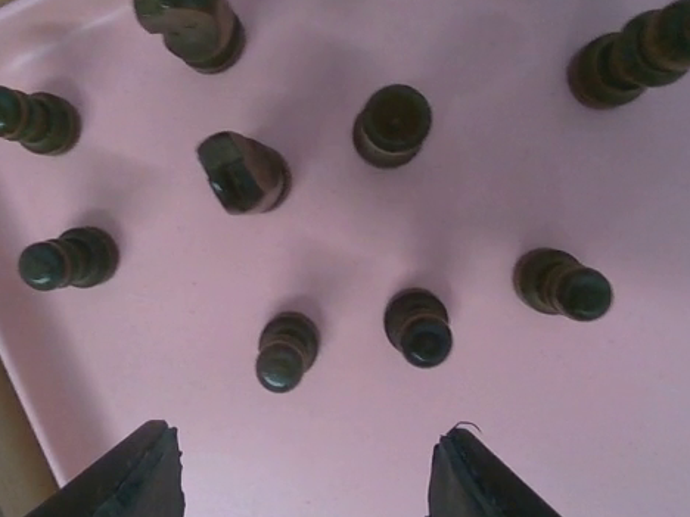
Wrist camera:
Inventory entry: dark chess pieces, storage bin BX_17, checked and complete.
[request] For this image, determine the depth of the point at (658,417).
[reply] 14.9 centimeters
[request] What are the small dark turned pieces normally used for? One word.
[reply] Chess
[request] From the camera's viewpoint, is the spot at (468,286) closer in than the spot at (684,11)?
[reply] No
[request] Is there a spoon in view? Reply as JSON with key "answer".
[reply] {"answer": "no"}
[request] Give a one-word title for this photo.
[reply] Chessmen
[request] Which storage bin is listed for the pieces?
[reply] Bin BX_17
